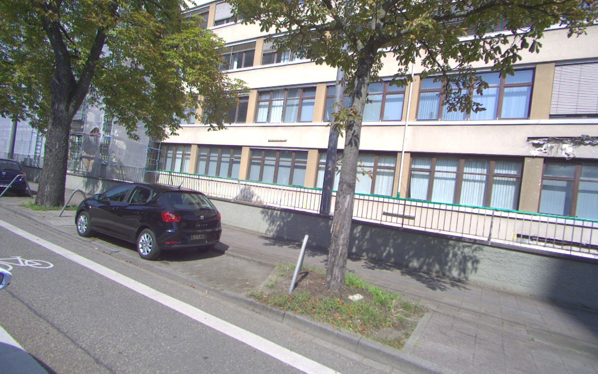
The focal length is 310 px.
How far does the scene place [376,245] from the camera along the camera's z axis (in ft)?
27.5

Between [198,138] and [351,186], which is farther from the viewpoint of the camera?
[198,138]

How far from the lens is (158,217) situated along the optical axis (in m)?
5.99

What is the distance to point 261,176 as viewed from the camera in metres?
22.5

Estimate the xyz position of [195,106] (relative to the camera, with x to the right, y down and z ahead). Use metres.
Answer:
(-3.52, -2.89, 10.35)

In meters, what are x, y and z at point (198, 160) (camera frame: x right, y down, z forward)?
(-8.70, -2.86, 26.24)

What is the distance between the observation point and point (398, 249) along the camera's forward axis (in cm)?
808

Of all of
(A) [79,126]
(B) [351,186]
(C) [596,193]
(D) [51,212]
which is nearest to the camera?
(B) [351,186]

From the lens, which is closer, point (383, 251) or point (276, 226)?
point (383, 251)

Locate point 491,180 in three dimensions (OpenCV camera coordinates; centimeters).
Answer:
(932, -68, 1501)

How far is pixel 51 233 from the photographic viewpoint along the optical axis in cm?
744

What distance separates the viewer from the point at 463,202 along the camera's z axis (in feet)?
51.7

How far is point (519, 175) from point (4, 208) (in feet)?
65.8

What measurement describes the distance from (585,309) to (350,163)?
18.3 feet

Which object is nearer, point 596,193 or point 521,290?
point 521,290

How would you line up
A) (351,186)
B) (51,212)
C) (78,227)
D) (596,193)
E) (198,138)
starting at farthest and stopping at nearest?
(198,138)
(596,193)
(51,212)
(78,227)
(351,186)

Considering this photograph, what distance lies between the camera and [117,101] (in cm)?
1227

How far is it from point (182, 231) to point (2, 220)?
5.88 m

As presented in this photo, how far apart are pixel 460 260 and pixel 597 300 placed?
2443 millimetres

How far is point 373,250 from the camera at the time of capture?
8.41 meters

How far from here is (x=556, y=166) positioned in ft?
45.9

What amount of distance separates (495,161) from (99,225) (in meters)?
16.6

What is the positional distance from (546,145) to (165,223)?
52.4 ft
